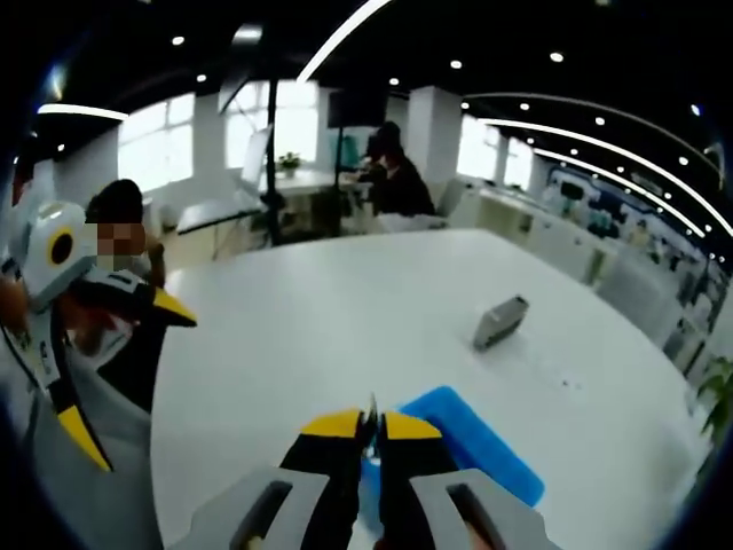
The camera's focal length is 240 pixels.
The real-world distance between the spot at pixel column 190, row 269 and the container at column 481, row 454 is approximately 71.1 centimeters.
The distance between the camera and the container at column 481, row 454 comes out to 18.7 centimeters.
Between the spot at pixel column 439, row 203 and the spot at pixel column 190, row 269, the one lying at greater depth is the spot at pixel column 439, row 203.
